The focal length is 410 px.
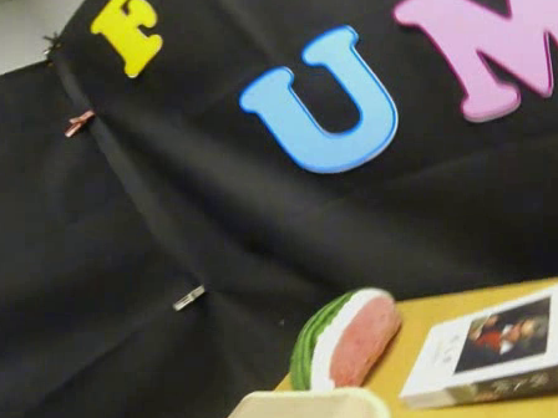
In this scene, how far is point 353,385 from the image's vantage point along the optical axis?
604 millimetres

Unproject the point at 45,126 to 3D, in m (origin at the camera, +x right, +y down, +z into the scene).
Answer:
(-0.810, -0.395, 1.261)

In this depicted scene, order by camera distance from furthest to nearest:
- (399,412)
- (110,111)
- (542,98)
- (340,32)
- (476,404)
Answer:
(110,111) → (340,32) → (542,98) → (399,412) → (476,404)

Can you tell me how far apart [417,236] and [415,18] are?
21.68 inches

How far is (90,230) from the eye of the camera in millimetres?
1167

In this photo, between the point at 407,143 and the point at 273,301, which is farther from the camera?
the point at 273,301

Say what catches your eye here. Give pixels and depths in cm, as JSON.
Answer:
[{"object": "watermelon-slice toy", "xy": [343, 336], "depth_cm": 63.9}]

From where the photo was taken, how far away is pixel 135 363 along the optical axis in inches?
40.05

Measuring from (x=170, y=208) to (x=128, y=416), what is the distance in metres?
0.71

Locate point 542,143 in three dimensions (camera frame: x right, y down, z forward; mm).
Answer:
(474, -176, 648)

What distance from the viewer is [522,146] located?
2.212 feet

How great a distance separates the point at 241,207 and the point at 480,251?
62.3cm

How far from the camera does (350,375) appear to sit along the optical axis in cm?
60.4

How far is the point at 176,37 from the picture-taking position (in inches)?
41.00

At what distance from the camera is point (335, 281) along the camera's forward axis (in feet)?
3.40

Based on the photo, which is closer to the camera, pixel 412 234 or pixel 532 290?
pixel 532 290

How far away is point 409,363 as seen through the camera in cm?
64.8

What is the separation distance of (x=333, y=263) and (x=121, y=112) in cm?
88.6
